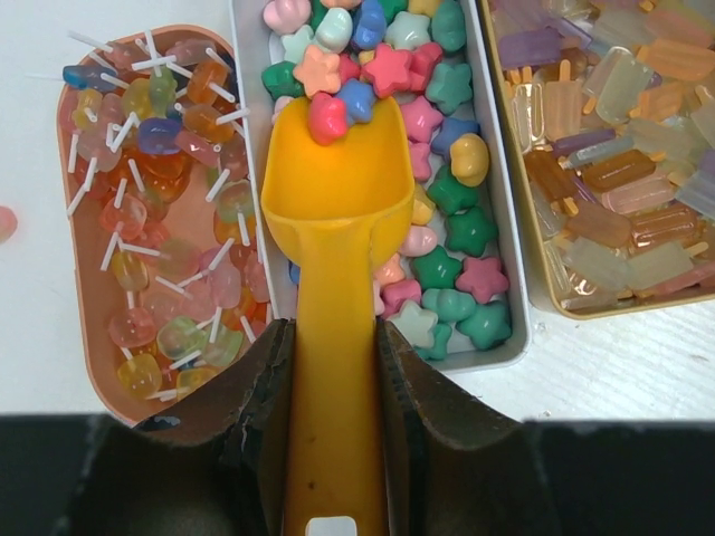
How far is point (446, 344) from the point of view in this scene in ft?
0.725

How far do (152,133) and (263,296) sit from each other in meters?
0.089

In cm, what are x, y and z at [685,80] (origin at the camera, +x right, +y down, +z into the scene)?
(14.3, -8.1, 21.4)

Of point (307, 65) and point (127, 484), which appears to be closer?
point (127, 484)

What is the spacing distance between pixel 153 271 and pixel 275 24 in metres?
0.140

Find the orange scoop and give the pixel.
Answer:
(339,212)

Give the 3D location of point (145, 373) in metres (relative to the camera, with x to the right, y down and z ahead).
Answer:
(-0.107, 0.053, 0.241)

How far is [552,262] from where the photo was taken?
221 millimetres

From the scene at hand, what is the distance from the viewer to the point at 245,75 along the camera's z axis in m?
0.205

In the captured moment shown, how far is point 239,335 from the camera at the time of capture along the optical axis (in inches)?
9.44

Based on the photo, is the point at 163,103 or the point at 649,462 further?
the point at 163,103

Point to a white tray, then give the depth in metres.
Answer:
(504, 223), 0.207 metres

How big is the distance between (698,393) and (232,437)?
240 millimetres

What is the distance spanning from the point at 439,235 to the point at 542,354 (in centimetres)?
7.7

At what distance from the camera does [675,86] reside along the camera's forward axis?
8.43 inches

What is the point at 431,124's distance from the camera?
23.2 centimetres

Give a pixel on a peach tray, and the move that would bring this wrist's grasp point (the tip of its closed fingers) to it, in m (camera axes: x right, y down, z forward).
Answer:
[101, 374], offset (-0.120, 0.032, 0.083)

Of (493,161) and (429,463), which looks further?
(493,161)

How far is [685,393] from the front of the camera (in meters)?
0.226

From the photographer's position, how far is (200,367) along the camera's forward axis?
0.246 m

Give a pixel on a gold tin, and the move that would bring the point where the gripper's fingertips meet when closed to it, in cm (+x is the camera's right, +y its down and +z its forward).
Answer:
[690,290], offset (14.9, -1.0, 6.1)
